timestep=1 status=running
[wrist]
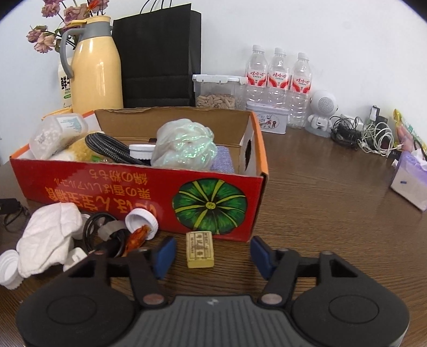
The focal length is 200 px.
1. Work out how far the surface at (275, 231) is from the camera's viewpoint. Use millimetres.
188
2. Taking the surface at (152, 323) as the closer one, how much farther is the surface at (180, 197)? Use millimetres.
112
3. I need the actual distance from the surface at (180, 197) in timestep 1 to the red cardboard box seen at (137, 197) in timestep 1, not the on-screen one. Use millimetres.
39
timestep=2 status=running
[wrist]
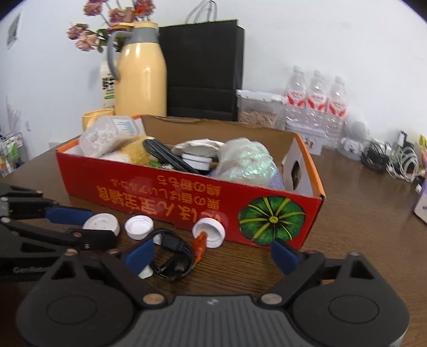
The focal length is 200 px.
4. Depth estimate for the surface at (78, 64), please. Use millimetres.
717
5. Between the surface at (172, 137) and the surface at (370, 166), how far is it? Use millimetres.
535
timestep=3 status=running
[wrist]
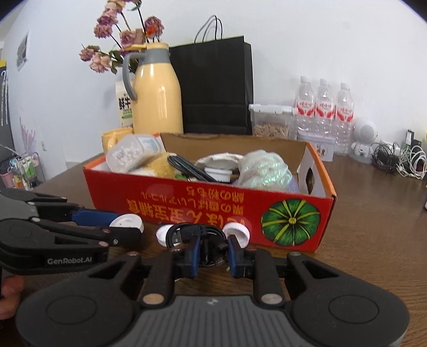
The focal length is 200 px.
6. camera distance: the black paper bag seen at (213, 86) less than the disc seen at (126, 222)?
no
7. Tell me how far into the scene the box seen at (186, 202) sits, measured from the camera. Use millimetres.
212
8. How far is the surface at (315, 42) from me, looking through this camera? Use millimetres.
470
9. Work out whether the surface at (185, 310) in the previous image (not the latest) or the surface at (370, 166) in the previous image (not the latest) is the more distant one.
surface at (370, 166) in the previous image (not the latest)
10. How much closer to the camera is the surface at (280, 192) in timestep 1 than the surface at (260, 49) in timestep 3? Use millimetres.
294
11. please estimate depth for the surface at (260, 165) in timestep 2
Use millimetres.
184
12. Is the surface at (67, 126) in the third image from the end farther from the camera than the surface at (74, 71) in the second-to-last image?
no
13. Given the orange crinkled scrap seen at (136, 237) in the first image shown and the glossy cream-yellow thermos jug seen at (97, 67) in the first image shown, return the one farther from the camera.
glossy cream-yellow thermos jug
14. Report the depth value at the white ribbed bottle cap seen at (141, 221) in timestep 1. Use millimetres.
165
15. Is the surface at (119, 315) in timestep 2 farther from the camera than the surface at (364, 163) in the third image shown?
no
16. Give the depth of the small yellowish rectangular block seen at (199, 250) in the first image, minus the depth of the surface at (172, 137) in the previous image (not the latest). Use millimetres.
-261
